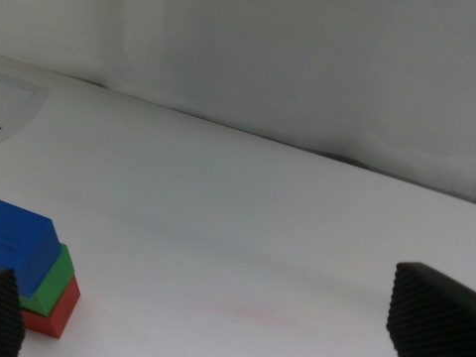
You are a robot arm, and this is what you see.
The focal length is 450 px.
[INFO] the blue cube at (x=11, y=242) from gripper fingertips: 26.4 cm.
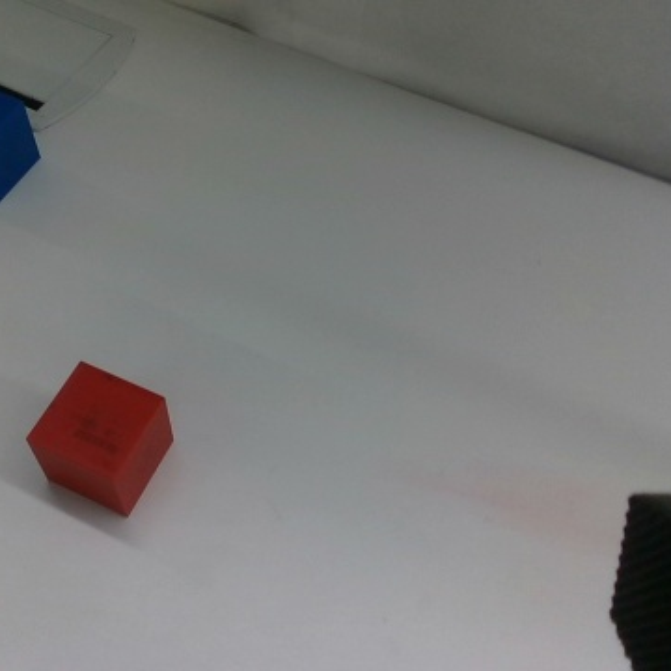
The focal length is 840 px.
[INFO] the red cube at (x=101, y=437) from gripper fingertips: 29.0 cm.
